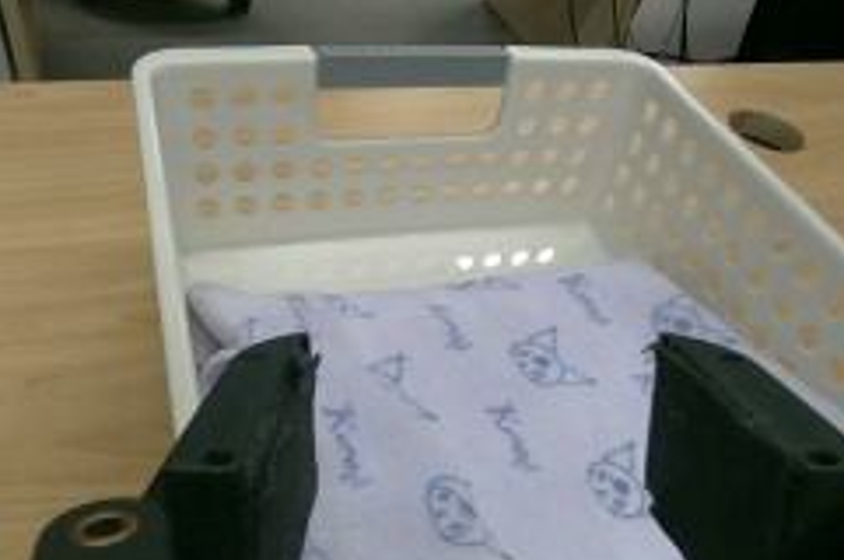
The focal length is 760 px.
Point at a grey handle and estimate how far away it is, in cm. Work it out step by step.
Location: (355, 64)
Opposite edges: (320, 66), (506, 66)
Apparent size = 506 - 320 = 186 px
True size ≈ 7.5 cm
Depth = focal length · true size / apparent size = 760 · 7.5 / 186 = 30.6 cm
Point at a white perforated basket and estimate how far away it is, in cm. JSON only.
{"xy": [607, 176], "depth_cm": 34.6}
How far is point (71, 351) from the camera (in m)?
0.270
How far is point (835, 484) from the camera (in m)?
0.071
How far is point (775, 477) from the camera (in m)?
0.074
